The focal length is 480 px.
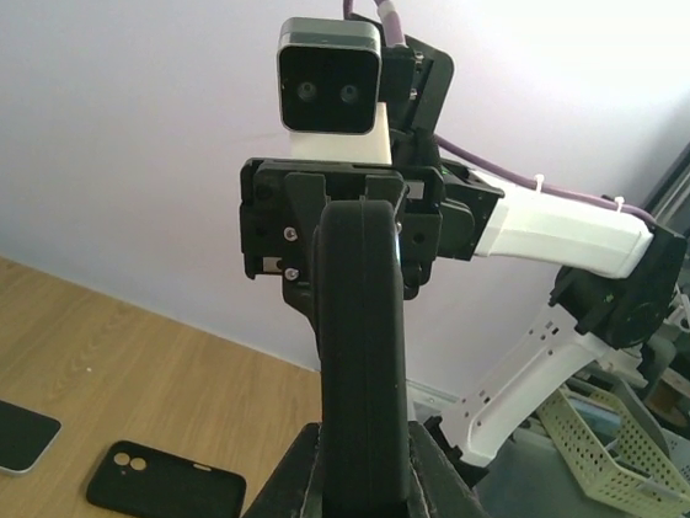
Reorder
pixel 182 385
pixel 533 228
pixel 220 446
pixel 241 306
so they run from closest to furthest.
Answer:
pixel 533 228 < pixel 220 446 < pixel 182 385 < pixel 241 306

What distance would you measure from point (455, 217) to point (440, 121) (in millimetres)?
418

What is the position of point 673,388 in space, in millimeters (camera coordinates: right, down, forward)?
(1978, 777, 2780)

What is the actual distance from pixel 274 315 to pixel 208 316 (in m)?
0.11

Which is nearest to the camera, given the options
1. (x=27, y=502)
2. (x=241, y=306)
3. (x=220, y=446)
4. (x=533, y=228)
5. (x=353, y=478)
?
(x=353, y=478)

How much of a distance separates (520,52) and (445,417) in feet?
1.64

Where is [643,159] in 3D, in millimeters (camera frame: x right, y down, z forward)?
(460, -153, 726)

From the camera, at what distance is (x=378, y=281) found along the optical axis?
0.232ft

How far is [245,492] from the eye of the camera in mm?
531

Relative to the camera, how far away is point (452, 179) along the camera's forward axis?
0.33 m

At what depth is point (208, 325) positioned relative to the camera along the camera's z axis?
2.741 feet

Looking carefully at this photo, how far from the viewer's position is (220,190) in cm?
74.6

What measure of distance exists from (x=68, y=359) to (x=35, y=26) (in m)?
0.44

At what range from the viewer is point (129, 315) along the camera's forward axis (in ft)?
2.36

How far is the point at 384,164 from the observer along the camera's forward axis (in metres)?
0.25

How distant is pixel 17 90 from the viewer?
0.68m

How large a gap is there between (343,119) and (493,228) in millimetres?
181

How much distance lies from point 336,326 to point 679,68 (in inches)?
32.37

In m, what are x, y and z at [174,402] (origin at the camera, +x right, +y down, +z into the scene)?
(-0.216, 0.183, 0.611)

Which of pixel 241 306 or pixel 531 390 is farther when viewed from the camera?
pixel 241 306

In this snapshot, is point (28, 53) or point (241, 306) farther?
point (241, 306)

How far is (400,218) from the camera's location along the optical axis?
232 millimetres
